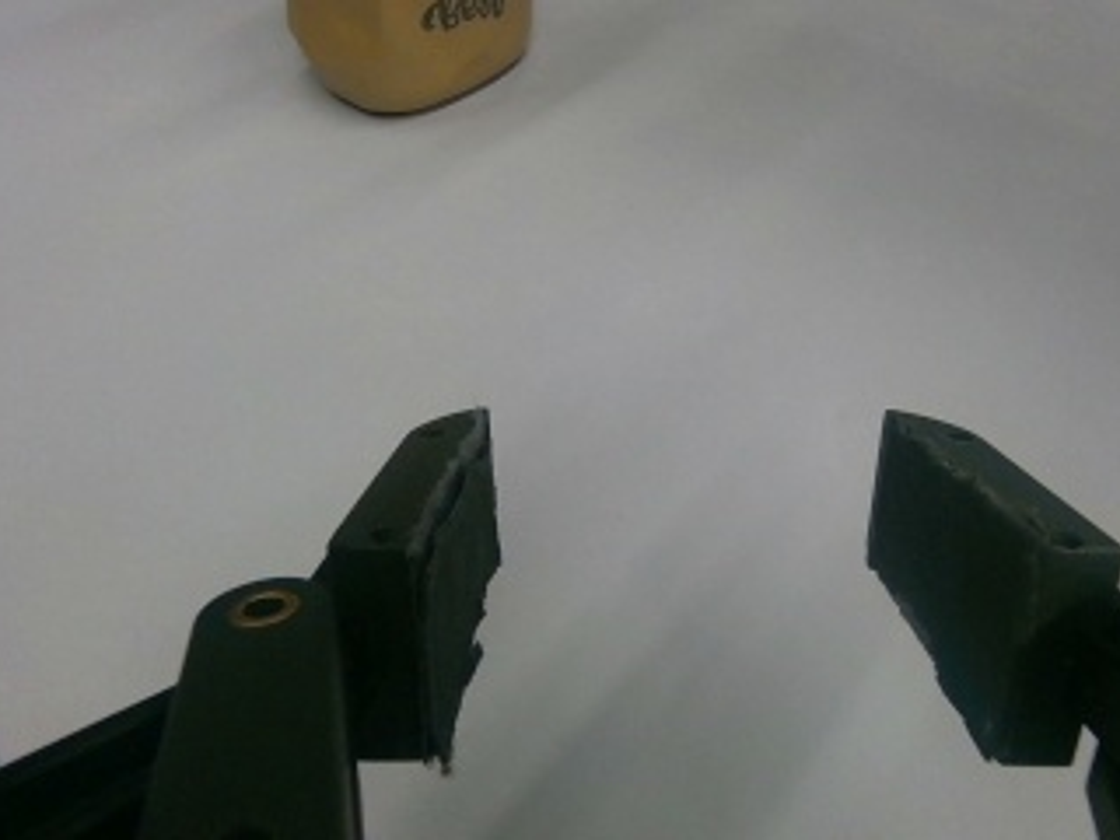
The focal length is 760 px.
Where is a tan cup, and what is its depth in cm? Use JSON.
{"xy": [400, 54], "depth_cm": 24.8}
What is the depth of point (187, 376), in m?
0.204
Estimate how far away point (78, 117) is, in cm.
26.2
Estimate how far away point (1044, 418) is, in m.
0.209
